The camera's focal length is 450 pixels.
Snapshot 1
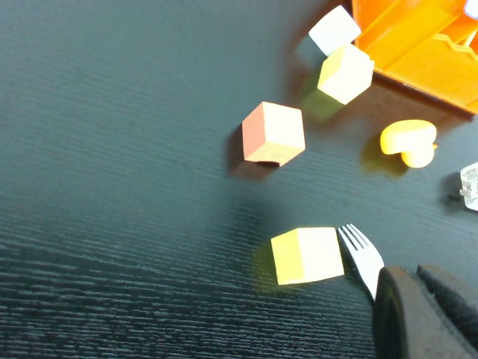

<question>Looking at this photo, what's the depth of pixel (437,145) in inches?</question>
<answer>Approx. 19.8 inches</answer>
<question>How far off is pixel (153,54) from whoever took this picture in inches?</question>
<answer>Approx. 14.6 inches</answer>
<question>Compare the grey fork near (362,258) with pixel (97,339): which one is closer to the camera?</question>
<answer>Pixel (97,339)</answer>
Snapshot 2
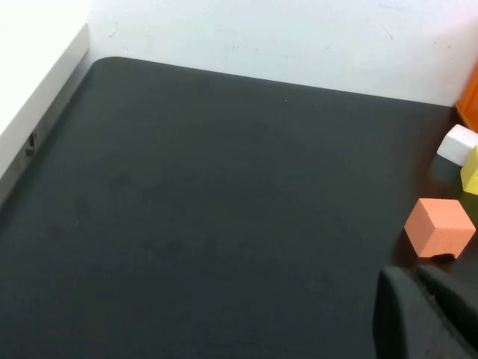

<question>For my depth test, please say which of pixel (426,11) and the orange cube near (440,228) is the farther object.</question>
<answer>Pixel (426,11)</answer>
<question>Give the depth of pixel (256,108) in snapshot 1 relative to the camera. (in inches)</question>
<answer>Approx. 15.7 inches</answer>
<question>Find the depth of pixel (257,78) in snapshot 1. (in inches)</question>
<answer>Approx. 16.3 inches</answer>
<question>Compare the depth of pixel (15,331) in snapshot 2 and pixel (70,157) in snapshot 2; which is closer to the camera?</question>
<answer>Pixel (15,331) in snapshot 2</answer>
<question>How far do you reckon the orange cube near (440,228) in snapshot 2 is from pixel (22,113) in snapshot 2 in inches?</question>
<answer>Approx. 15.1 inches</answer>
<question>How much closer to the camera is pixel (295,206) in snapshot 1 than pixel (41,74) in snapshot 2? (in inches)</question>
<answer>3.8 inches</answer>
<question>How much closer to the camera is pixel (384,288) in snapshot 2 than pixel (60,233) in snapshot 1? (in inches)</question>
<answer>7.1 inches</answer>
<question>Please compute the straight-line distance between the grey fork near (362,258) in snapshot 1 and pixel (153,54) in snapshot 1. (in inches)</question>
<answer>Approx. 9.5 inches</answer>
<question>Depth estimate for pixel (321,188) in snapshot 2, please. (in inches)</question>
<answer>Approx. 17.4 inches</answer>
